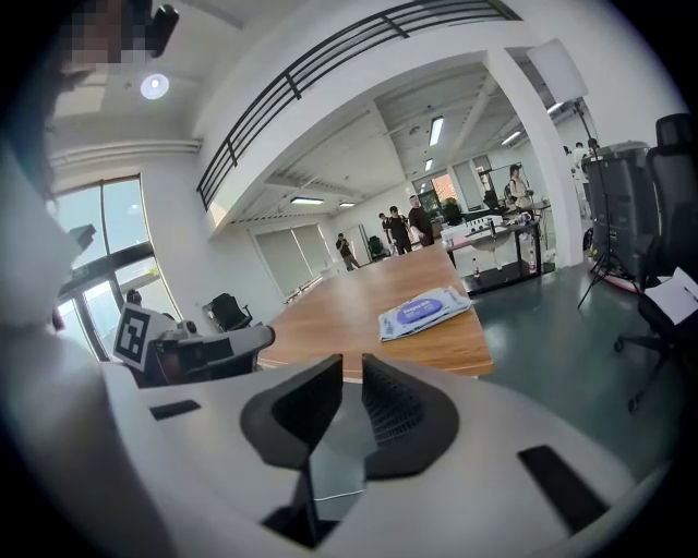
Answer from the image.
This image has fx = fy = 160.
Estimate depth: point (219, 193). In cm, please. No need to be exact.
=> Around 239 cm.
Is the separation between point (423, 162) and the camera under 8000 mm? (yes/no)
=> Yes.
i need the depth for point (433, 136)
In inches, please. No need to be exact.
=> Around 93 in.
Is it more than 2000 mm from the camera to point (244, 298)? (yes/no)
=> Yes.
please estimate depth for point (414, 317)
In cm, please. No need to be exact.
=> Around 37 cm.
